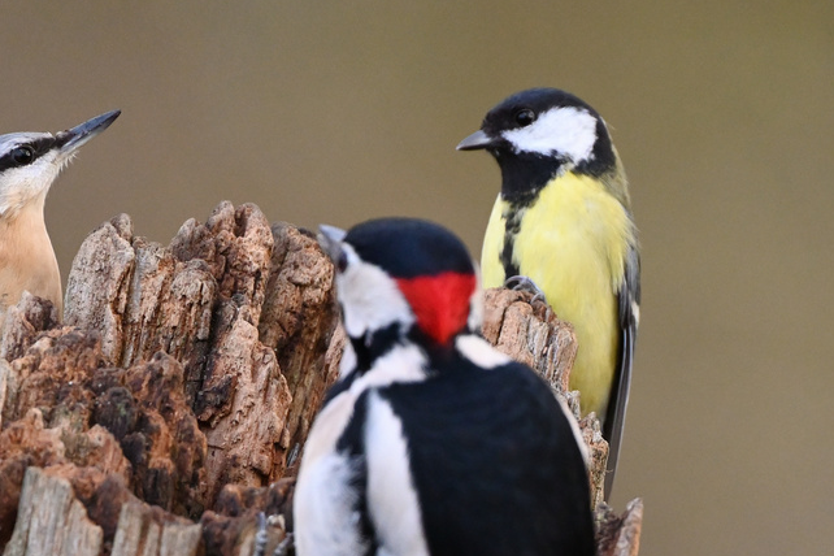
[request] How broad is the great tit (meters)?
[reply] The breadth of the great tit is about 0.04 meters.
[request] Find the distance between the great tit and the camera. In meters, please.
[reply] The picture puts the great tit at a depth of 0.54 meters.
